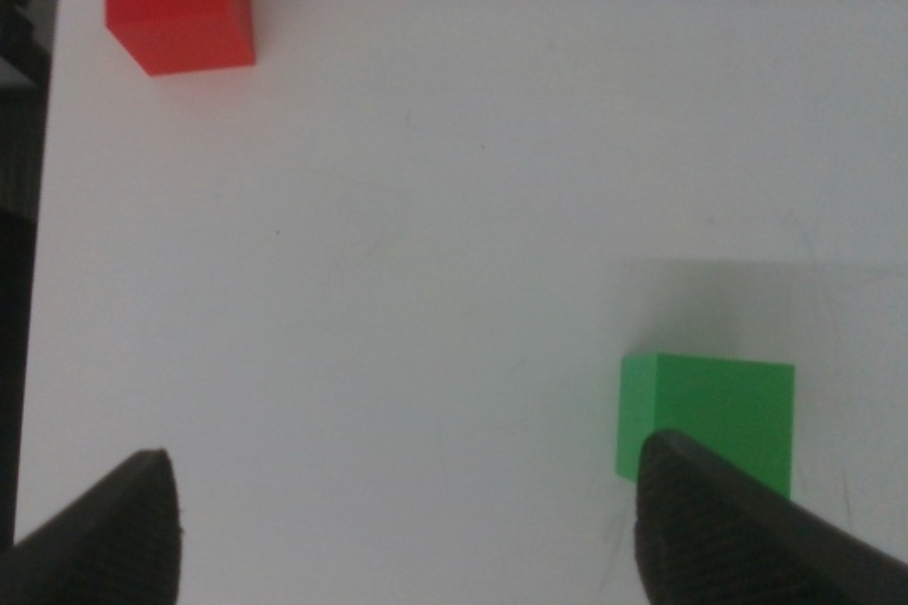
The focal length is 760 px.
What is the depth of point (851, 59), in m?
0.342
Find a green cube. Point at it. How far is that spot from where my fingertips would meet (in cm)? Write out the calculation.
Where the fingertips would meet: pixel (413, 501), depth ≈ 11.9 cm
Green cube: pixel (708, 420), depth ≈ 28.0 cm
Forward = object depth − fingertip depth = 28.0 − 11.9 = 16.1 cm
Right of the fingertips ≈ 11.3 cm
Down from the fingertips ≈ 1.2 cm
Total distance = √(forward² + right² + down²) = √(16.1² + 11.3² + 1.2²) = 19.7 cm
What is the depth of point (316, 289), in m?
0.345
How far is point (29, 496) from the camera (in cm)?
34.6
